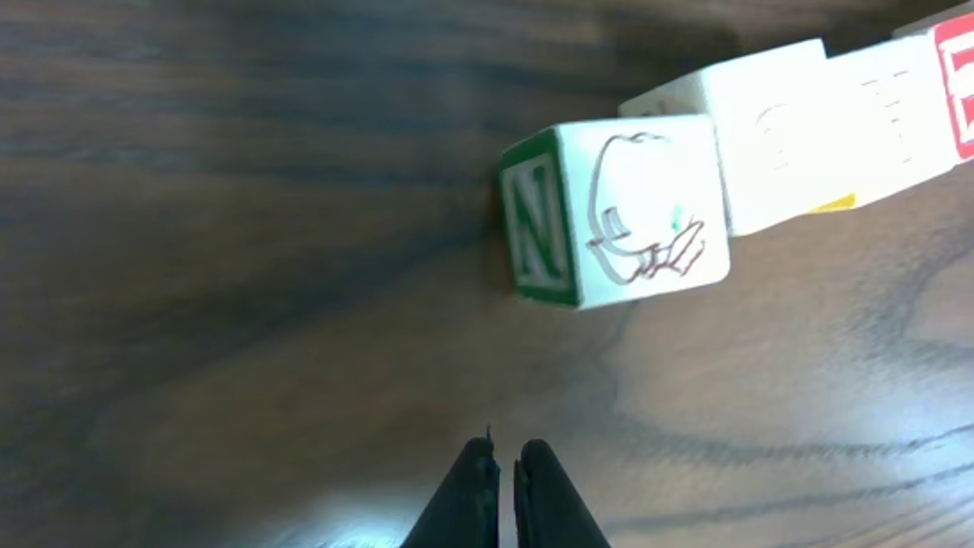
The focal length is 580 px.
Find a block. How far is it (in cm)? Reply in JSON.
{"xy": [612, 181], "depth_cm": 9.2}
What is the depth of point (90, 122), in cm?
9.2
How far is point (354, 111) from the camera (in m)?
0.11
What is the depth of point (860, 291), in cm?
15.3
